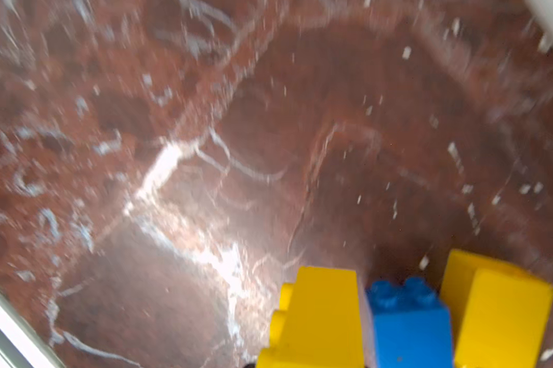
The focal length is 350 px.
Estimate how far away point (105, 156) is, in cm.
18.5
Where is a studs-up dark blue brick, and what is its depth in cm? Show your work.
Pixel: (412, 327)
Edges: (376, 347), (452, 338)
Size in pixels = √((452 - 376)² + (347 - 338)²) = 77 px
Real size ≈ 3.2 cm
Depth = focal length · real size / size in pixels = 350 · 3.2 / 77 = 14.5 cm
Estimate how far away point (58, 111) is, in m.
0.185
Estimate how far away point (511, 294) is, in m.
0.144
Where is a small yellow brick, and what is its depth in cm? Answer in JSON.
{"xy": [499, 301], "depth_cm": 14.4}
